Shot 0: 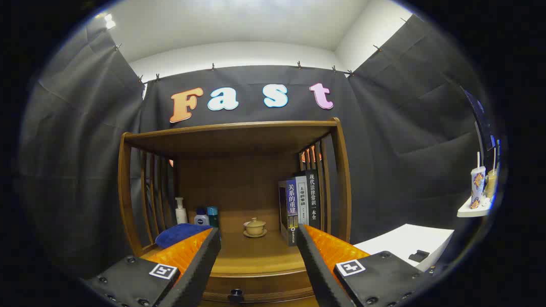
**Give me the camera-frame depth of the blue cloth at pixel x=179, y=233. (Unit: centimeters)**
44.3

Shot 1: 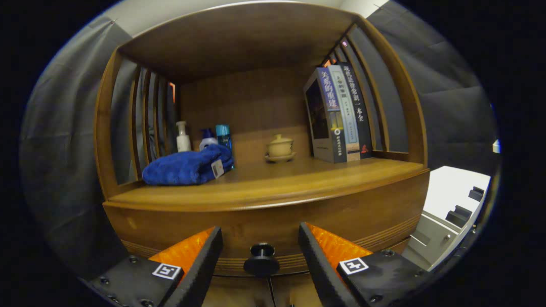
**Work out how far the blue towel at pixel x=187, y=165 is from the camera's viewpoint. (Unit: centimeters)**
28.4

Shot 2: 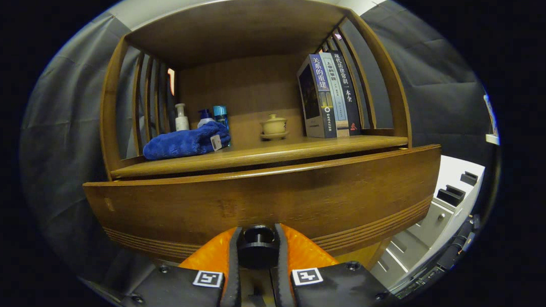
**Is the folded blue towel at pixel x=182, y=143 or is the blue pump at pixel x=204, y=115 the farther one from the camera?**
blue pump

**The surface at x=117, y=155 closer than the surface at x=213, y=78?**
Yes

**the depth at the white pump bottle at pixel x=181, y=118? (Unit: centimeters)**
51.4

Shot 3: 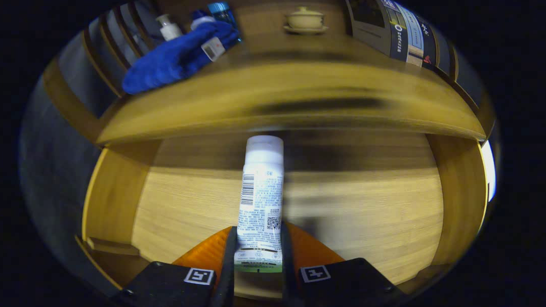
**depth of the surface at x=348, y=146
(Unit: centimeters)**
17.5

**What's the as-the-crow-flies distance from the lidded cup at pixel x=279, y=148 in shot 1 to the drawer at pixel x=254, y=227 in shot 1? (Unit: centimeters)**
32.1

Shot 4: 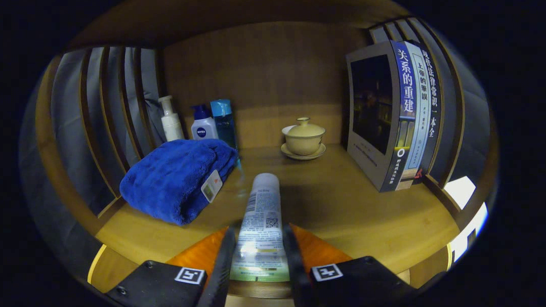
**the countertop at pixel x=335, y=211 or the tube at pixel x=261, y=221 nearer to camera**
tube

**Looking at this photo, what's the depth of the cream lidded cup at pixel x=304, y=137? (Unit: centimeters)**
29.1

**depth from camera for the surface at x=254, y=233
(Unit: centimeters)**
14.1

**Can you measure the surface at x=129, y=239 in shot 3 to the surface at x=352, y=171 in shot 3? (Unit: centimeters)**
33.8

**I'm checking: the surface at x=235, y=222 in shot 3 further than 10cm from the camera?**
Yes

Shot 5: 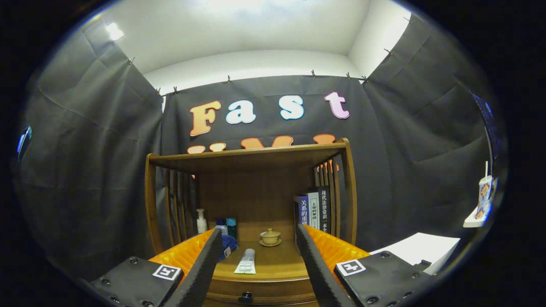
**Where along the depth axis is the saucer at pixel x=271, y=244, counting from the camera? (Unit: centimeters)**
56.8

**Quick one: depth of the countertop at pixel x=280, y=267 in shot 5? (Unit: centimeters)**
39.1

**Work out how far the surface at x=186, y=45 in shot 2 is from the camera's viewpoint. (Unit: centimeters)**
36.7

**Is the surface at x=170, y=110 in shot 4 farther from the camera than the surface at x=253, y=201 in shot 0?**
No

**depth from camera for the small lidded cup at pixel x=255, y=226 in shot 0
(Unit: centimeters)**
57.3

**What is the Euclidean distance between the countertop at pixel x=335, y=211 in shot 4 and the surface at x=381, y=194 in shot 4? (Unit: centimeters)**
8.7

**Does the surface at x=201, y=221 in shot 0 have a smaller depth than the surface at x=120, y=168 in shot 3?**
No

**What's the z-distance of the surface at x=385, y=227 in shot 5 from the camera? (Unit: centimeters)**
96.7

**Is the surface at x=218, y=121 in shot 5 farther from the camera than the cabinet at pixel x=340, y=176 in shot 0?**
Yes

